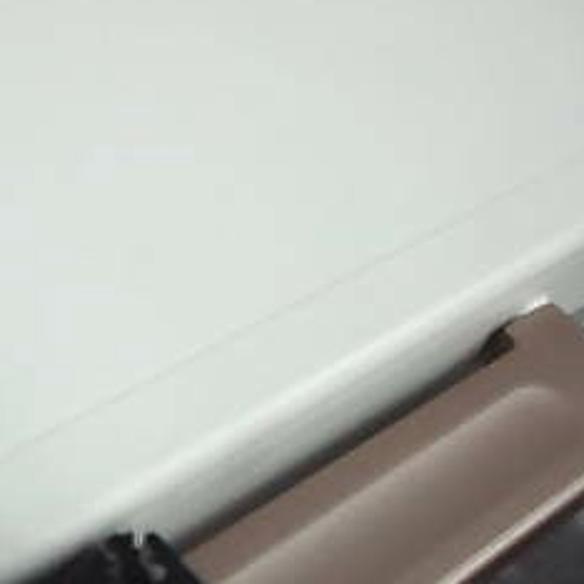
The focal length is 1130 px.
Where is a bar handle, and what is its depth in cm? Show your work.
Pixel: (438, 507)
Opposite edges: (395, 422), (495, 562)
Size in pixels = √((495 − 395)² + (562 − 422)²) = 172 px
Actual size ≈ 2.5 cm
Depth = focal length × actual size / size in pixels = 1130 × 2.5 / 172 = 16.4 cm
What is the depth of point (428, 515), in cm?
15.7
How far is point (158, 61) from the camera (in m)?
0.19
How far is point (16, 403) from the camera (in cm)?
14.3
